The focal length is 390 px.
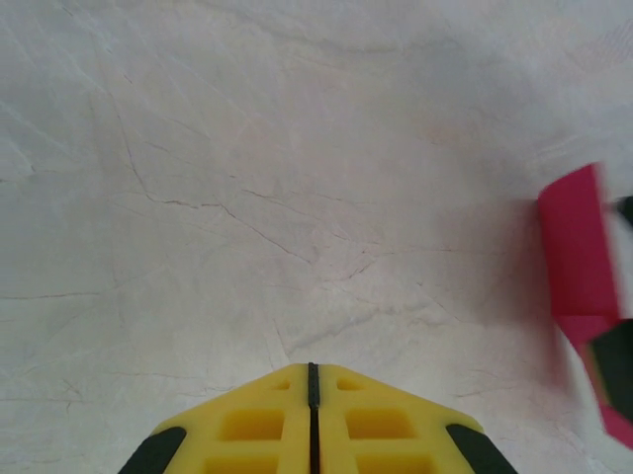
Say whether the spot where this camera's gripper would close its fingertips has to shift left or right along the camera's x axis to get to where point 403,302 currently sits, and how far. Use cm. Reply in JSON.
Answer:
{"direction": "right", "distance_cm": 5.8}

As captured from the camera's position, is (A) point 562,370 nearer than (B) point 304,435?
No

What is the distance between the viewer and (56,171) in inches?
6.67

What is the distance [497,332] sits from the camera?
0.945 ft

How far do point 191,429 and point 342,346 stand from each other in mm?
167

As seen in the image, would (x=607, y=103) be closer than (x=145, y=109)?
No

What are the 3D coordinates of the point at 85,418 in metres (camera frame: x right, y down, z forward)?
(-0.093, 0.075, 0.159)

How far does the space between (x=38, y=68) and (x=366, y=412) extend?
0.654ft

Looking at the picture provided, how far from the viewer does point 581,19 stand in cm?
44.3

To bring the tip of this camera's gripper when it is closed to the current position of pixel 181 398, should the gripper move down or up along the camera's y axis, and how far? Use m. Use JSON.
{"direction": "down", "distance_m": 0.039}

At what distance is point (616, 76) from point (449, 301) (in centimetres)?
41.1

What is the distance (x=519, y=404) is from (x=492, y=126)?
0.222 metres

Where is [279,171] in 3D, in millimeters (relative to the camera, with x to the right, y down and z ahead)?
(-18, -38, 222)

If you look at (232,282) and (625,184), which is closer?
(232,282)

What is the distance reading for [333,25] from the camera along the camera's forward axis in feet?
0.856

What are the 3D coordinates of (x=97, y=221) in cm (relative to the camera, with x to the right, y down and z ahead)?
(-9.6, -0.7, 17.4)

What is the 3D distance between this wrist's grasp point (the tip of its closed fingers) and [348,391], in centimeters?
2.0

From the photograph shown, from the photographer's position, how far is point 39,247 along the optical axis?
16.2cm

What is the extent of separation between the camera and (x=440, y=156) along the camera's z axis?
0.950 feet

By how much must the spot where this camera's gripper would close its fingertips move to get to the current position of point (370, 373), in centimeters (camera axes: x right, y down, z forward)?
(3.4, 4.5, 13.6)

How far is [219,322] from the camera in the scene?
0.629 ft

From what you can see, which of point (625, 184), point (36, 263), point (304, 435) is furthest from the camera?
point (625, 184)

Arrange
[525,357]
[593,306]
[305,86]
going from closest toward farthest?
[305,86] < [593,306] < [525,357]

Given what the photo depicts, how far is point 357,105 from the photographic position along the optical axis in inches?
10.21

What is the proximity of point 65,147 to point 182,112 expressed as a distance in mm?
58

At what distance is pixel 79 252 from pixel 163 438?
136 millimetres

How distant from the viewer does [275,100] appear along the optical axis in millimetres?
229
